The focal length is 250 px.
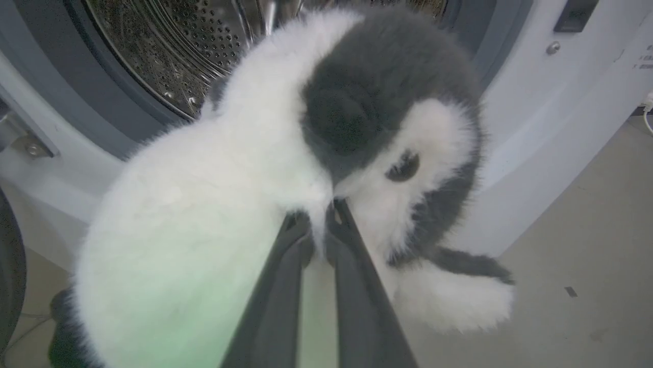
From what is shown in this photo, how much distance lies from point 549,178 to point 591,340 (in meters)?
0.427

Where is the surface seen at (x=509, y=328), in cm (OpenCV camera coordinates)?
(34.2, 27.5, 44.1)

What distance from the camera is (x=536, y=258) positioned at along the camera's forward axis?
20.84 inches

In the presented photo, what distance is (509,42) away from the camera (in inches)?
6.43

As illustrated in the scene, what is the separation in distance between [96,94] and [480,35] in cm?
28.8

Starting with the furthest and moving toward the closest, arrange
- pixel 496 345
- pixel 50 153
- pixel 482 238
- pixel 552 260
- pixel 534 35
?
pixel 552 260
pixel 496 345
pixel 482 238
pixel 50 153
pixel 534 35

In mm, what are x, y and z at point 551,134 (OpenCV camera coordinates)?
(195, -39, 204)

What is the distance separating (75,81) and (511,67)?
32.2 cm

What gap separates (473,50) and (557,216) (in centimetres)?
66.3

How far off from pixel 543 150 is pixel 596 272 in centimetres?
53.1

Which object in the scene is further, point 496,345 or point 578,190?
point 578,190

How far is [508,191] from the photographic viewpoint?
0.828ft

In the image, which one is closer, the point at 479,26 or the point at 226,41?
the point at 479,26

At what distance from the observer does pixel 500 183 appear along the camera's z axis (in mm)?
241

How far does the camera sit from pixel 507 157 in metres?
0.230

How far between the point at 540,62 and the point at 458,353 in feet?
1.529

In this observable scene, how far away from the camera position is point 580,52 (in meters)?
0.169

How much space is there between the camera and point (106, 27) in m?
0.220

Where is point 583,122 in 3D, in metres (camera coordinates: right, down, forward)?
(0.214, -0.046, 0.193)

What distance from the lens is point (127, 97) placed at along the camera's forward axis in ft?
0.743

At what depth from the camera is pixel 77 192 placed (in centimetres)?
22.9

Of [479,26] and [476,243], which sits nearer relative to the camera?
[479,26]

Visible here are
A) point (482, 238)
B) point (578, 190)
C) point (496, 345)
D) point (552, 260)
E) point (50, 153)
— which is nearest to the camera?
point (50, 153)
